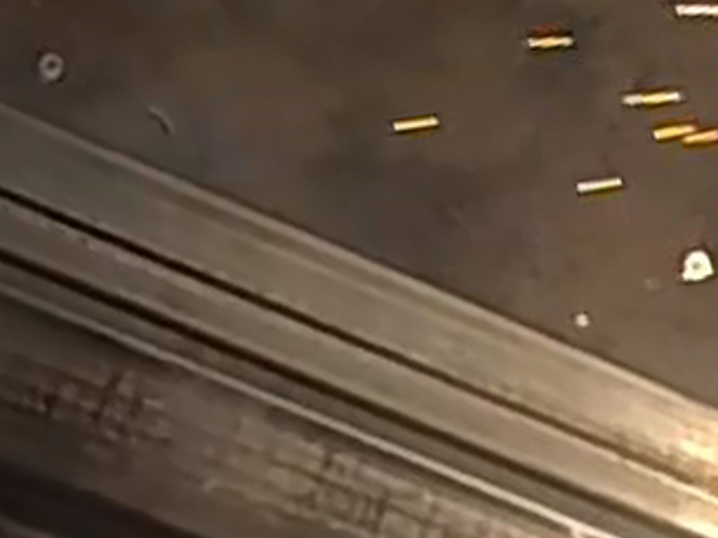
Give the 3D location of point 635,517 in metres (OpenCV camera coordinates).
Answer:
(0.038, 0.034, 0.248)

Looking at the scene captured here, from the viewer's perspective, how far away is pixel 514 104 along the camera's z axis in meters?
1.058

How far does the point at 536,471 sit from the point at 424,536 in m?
0.038

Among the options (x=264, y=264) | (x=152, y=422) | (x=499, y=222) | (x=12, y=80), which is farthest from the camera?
(x=499, y=222)

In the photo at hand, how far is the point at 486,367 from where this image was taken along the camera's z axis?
24.3cm

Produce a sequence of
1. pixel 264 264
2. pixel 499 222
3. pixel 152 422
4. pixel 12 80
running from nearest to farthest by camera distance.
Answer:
pixel 152 422 < pixel 264 264 < pixel 12 80 < pixel 499 222

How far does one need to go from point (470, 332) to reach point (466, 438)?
1.4cm

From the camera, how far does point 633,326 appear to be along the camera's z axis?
1082mm

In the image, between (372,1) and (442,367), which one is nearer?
(442,367)

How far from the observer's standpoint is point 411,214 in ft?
3.487

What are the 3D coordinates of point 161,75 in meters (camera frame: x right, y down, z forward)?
(-0.113, -0.111, 1.002)

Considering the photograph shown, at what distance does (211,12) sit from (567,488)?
0.789m

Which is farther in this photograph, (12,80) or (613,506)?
(12,80)

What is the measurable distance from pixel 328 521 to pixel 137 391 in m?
0.028

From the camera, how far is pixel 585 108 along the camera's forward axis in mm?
1075

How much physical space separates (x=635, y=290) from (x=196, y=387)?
89.7 centimetres

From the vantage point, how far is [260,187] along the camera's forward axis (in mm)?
1033

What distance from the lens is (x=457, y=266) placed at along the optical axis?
106.7cm

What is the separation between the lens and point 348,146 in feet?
3.431

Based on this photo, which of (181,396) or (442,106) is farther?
(442,106)

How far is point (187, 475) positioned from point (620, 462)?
6.9 centimetres

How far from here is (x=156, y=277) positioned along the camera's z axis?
0.229 metres

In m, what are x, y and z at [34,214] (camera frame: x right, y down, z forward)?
(-0.042, -0.007, 0.222)
